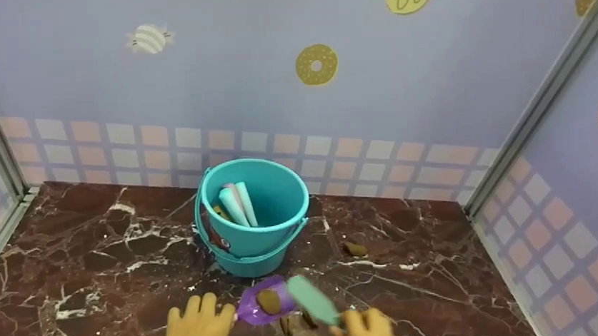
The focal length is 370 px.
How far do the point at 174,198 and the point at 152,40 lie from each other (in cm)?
37.3

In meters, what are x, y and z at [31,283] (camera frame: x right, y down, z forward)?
(-0.522, 0.224, 0.667)

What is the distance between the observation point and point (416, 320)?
2.489 ft

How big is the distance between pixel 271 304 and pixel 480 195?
73.1cm

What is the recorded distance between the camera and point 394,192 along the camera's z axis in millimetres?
1052

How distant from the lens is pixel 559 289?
819 millimetres

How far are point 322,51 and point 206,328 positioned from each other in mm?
580

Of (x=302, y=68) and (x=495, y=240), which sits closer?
(x=302, y=68)

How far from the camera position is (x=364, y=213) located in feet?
3.236

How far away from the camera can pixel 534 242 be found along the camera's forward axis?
2.935ft

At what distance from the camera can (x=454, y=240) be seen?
967mm

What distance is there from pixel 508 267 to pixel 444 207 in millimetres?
210

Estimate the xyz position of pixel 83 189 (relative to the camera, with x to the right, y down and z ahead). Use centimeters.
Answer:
(-54.1, 5.3, 89.4)

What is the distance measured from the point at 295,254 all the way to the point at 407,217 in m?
0.339

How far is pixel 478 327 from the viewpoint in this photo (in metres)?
0.769

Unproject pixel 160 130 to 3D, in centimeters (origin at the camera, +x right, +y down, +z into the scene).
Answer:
(-32.2, -8.8, 85.6)

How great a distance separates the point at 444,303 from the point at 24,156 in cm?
102.6

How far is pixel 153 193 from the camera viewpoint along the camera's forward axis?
0.923 meters

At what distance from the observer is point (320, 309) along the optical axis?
1.796 ft
